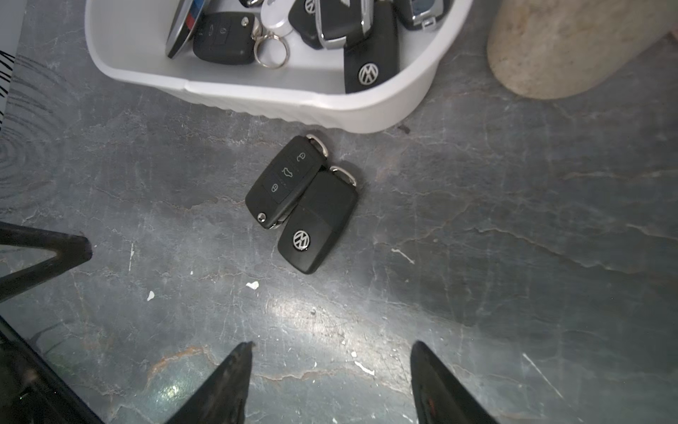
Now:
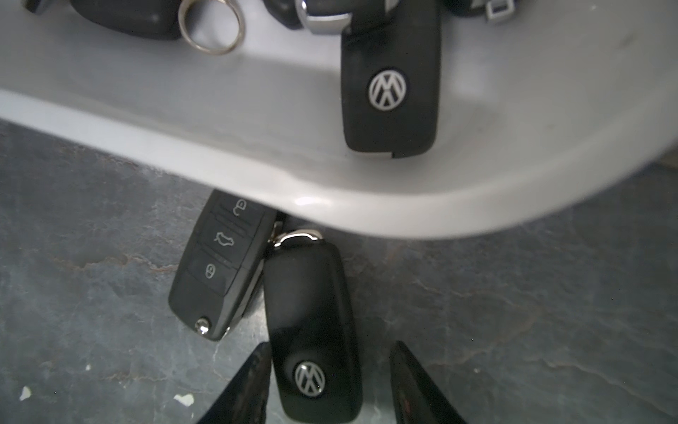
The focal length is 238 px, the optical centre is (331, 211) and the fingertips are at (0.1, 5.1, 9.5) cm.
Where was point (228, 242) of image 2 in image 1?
[289, 174]
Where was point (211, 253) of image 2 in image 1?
[278, 178]
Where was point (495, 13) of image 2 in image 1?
[426, 27]
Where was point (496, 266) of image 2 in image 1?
[443, 173]
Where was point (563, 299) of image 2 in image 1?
[485, 188]
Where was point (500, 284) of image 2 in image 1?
[446, 184]
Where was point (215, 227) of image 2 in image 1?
[284, 164]
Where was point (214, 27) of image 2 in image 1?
[271, 54]
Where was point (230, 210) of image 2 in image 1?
[295, 157]
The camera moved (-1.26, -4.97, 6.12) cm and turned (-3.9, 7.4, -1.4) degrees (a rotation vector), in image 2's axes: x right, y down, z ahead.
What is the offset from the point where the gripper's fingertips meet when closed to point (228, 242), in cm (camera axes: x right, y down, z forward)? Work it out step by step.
Same point in image 1: (289, 174)
Lens distortion: small
Without the rotation = (289, 174) rotated by (3.9, -7.4, 1.4) degrees = (257, 154)
Shift in y = 154 − 242 = -88 px
Pixels from centre = 154 − 211 = -57 px
Depth = (focal length × move down − pixels from centre × move ahead) ÷ shift = (238 × (-4.97) − (-57) × 6.12) ÷ (-88) = (-1182.86 − (-348.84)) ÷ (-88) = -834.02 ÷ (-88) = 9.5 cm
Right of the camera = (x − centre x) × depth ÷ focal length = (228 − 331) × 9.5 ÷ 238 = -4.1 cm
Down from the camera = (y − centre y) × depth ÷ focal length = (242 − 211) × 9.5 ÷ 238 = 1.2 cm
Offset = (right, down, depth) − fingertips = (-4.1, 1.2, 9.5) − (0.1, 5.1, 9.5) = (-4.2, -3.9, 0.0) cm
Is that point where the fingertips would close? no
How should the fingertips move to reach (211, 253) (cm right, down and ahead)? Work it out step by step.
Same point in image 1: (278, 178)
Lens distortion: small
Without the rotation = (278, 178) rotated by (3.9, -7.4, 1.4) degrees = (245, 158)
Shift in y = 158 − 253 = -95 px
Pixels from centre = 158 − 211 = -53 px
Depth = (focal length × move down − pixels from centre × move ahead) ÷ shift = (238 × (-4.97) − (-53) × 6.12) ÷ (-95) = (-1182.86 − (-324.36)) ÷ (-95) = -858.5 ÷ (-95) = 9.0 cm
Right of the camera = (x − centre x) × depth ÷ focal length = (211 − 331) × 9.0 ÷ 238 = -4.5 cm
Down from the camera = (y − centre y) × depth ÷ focal length = (253 − 211) × 9.0 ÷ 238 = 1.6 cm
Offset = (right, down, depth) − fingertips = (-4.5, 1.6, 9.0) − (0.1, 5.1, 9.5) = (-4.6, -3.5, -0.5) cm
Is that point where the fingertips would close? no
